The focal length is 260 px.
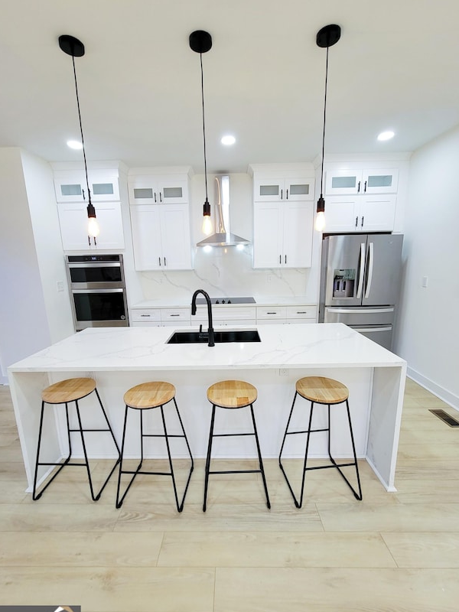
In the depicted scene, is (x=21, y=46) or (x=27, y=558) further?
(x=21, y=46)

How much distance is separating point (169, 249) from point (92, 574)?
3251 mm

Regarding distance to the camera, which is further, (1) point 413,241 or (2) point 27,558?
(1) point 413,241

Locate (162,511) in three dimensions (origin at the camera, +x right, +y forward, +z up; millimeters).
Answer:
(-401, 1528, -1233)

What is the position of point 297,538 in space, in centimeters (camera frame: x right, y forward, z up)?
(36, 137, -124)

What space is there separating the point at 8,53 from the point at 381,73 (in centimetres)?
236

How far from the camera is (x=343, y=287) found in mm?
3265

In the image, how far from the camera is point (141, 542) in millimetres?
1352

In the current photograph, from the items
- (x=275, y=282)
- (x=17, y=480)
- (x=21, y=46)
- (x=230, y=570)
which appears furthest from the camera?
(x=275, y=282)

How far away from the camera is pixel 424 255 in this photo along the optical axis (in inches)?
120

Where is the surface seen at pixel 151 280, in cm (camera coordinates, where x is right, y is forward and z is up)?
(-122, 409, 40)

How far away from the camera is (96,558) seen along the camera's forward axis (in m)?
1.28

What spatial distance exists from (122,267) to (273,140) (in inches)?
91.9

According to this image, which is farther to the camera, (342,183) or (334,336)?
(342,183)

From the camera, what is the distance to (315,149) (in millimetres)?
3054

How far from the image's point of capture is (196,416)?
189 centimetres

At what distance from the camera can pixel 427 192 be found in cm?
299

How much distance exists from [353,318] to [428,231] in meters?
1.26

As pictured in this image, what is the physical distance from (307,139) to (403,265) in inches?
77.5

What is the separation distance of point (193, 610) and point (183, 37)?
2.85 meters

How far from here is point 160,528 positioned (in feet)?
4.69

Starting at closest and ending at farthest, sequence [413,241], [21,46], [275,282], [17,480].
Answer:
[21,46] < [17,480] < [413,241] < [275,282]

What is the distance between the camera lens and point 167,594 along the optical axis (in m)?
1.14
